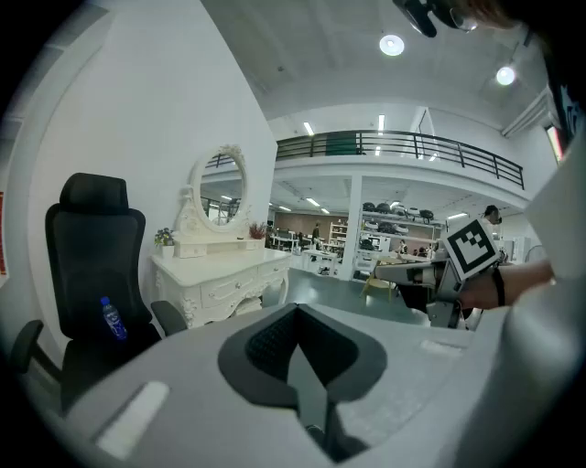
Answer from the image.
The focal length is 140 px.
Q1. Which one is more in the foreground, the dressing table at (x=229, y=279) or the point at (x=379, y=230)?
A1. The dressing table at (x=229, y=279).

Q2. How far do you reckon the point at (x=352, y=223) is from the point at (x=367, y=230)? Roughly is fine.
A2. 0.4 metres.

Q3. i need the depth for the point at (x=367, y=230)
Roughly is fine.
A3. 2.8 metres.

